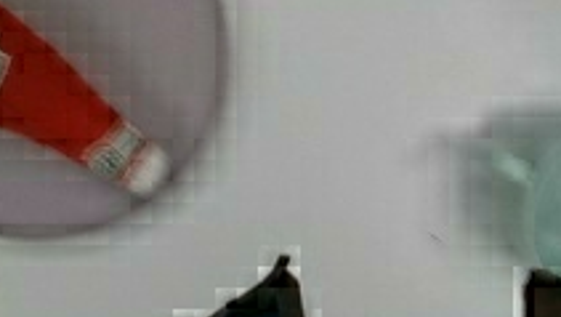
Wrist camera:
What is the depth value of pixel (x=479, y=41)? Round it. Maybe 57 centimeters.
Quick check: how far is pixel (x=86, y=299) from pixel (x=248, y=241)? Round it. Close to 12 centimeters.
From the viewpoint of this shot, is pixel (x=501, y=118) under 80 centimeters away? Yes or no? yes
